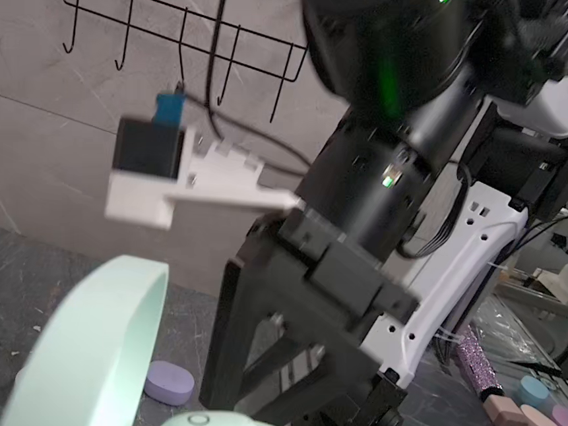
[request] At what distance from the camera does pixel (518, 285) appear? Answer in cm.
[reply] It's 125.8 cm away.
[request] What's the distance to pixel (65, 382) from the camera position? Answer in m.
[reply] Somewhere near 0.059 m.
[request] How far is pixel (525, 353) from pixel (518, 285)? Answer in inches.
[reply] That's roughly 14.7 in.
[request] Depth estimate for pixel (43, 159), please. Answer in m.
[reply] That's 0.684 m.
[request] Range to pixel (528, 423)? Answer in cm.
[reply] Estimated at 68.3 cm.
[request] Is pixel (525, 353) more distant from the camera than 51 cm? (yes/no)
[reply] yes
